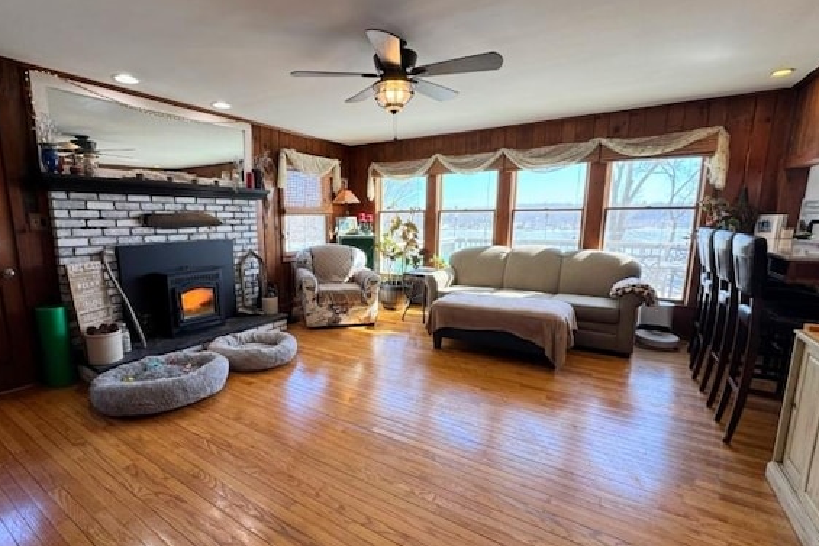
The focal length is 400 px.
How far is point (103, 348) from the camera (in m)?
3.137
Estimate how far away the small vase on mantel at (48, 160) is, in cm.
301.0
